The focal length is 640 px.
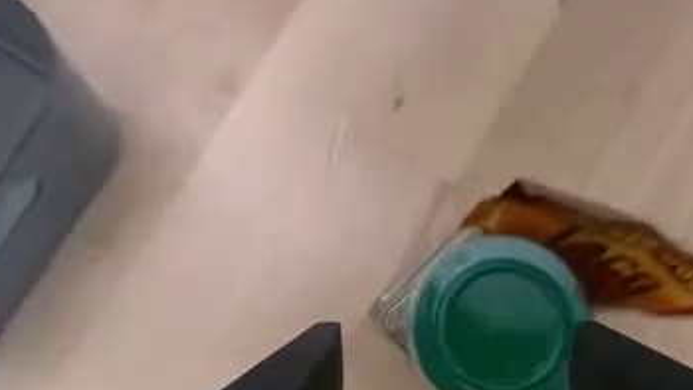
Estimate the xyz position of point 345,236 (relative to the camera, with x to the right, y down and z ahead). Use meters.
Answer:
(0.000, 0.017, 0.258)

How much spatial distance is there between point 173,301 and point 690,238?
0.21 meters

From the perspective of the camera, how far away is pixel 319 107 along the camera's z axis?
0.872 ft

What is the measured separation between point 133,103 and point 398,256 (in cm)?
12.2

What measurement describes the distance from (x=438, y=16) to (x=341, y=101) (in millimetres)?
55

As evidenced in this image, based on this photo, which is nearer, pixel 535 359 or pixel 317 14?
pixel 535 359

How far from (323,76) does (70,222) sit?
0.373 feet

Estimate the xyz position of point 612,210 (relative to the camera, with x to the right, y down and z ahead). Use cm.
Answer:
(11.3, 0.7, 26.3)

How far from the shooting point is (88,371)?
0.25 m

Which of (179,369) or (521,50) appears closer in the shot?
(179,369)

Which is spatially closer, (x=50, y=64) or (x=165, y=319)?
(x=50, y=64)

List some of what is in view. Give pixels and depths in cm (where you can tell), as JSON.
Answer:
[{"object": "brown-orange packet", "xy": [638, 262]}, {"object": "green-lidded jar", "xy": [492, 331], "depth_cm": 15.0}]

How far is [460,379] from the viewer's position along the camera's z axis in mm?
150

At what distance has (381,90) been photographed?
0.878 ft

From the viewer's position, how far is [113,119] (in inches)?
10.29

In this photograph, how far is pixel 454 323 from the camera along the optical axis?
0.15 meters

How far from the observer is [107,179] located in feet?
0.85

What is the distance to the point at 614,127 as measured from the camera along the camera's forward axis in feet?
0.88
